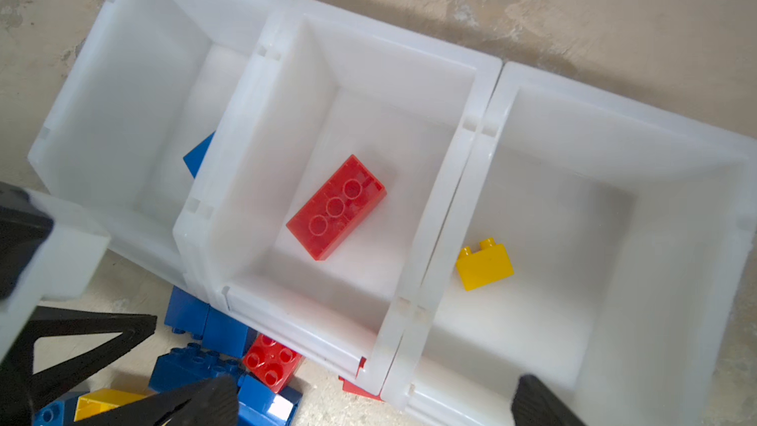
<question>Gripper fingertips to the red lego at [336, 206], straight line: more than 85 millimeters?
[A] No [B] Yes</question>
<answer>[B]</answer>
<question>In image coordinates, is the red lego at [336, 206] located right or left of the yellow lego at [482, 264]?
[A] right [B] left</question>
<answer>[B]</answer>
